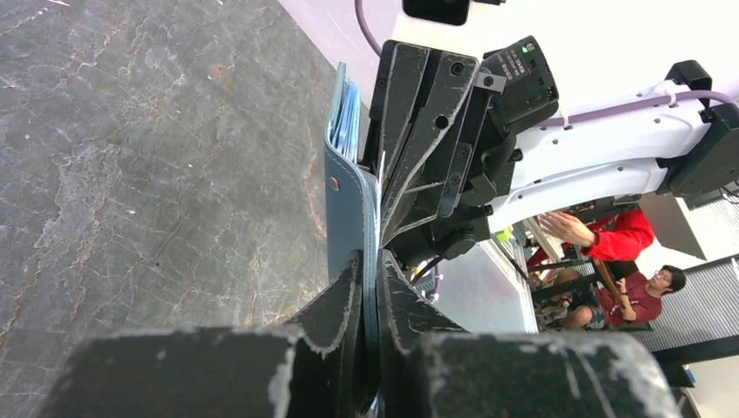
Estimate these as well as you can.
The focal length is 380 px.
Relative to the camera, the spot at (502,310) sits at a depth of 0.792 meters.
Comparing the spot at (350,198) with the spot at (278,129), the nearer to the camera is the spot at (350,198).
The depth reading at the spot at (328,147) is 0.145 meters.
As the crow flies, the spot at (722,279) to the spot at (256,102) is 4.849 meters.
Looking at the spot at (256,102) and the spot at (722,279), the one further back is the spot at (722,279).
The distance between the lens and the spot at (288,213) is 0.407 meters.
